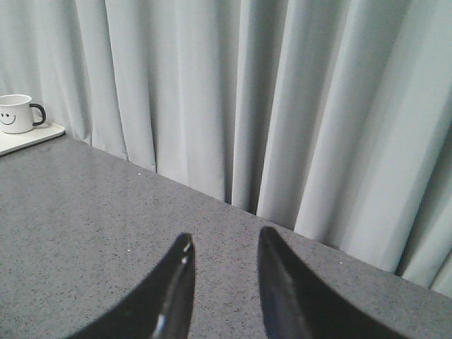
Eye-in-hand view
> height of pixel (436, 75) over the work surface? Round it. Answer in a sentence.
Measured up from the work surface, pixel (436, 75) is at 13 inches.
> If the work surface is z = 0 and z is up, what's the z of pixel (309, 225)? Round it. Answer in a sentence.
Pixel (309, 225) is 1 inch above the work surface.
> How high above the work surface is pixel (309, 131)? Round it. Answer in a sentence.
Measured up from the work surface, pixel (309, 131) is at 8 inches.
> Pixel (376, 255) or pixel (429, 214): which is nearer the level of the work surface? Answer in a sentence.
The one that's lower is pixel (376, 255).
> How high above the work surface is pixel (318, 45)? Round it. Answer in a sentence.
Measured up from the work surface, pixel (318, 45) is at 13 inches.
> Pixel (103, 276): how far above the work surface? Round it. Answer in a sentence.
Relative to the work surface, the height of pixel (103, 276) is 0 inches.
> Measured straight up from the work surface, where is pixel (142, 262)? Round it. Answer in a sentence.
Pixel (142, 262) is 0 inches above the work surface.
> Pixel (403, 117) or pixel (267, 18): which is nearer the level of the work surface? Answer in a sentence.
The one that's lower is pixel (403, 117).
